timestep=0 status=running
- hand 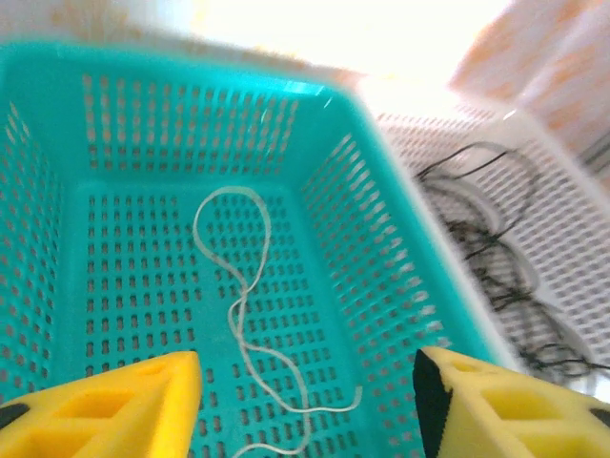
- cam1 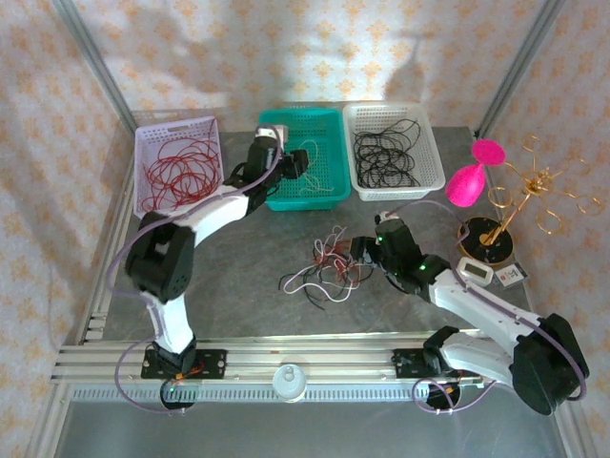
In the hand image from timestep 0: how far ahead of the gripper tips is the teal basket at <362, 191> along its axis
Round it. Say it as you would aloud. twenty-one centimetres
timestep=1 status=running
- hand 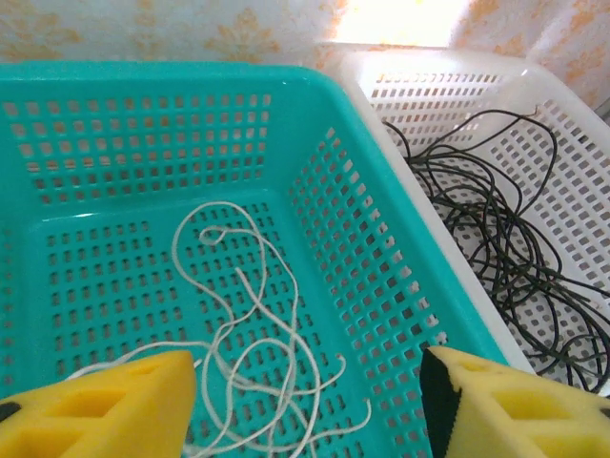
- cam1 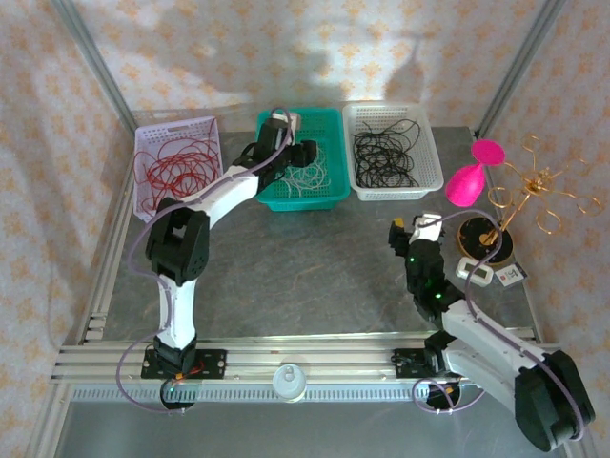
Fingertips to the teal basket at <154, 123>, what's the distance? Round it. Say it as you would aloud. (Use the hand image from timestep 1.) twenty-two centimetres
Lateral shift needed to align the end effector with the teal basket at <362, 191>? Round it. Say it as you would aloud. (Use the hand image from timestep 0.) right four centimetres
